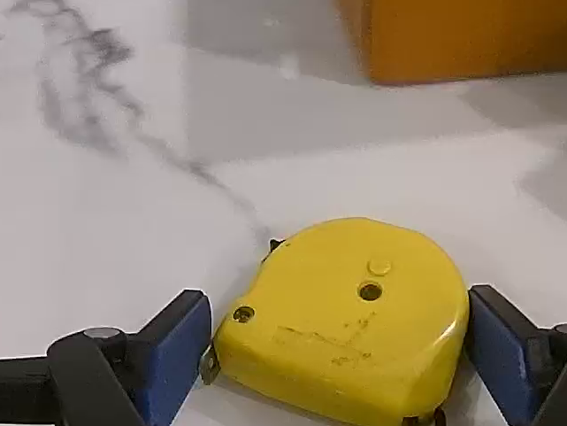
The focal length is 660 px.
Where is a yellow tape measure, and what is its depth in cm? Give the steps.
Position in the image: (342, 326)
Edge pixels: (255, 273), (457, 371)
Size in the image = sqrt((457 - 255)^2 + (371 - 273)^2) = 225 px
Actual size ≈ 5.0 cm
Depth = focal length * actual size / size in the image = 660 * 5.0 / 225 = 14.7 cm
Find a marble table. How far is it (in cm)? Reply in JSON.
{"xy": [33, 103], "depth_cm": 24.2}
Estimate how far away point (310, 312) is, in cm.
14.0
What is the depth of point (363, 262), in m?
0.15
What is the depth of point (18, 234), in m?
0.19
